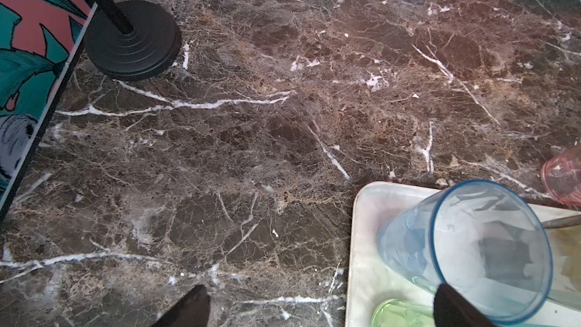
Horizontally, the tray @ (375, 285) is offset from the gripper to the right.
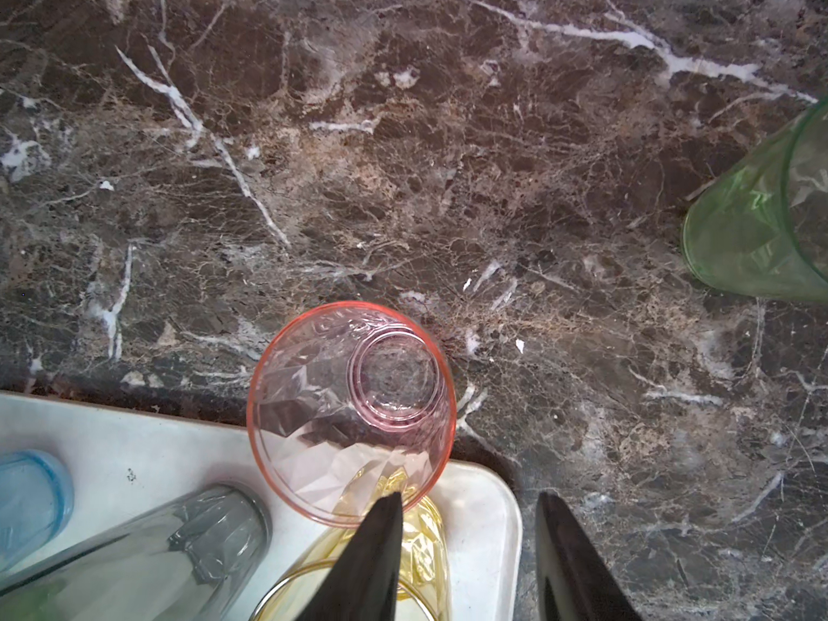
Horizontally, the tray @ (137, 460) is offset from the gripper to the left.
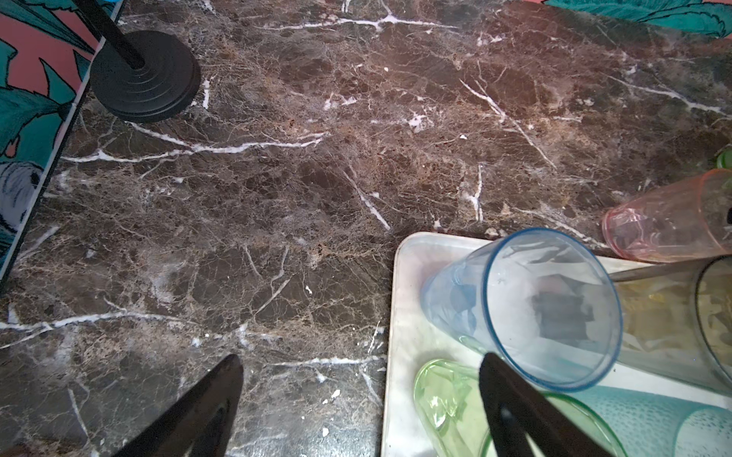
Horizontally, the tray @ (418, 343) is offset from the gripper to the right.
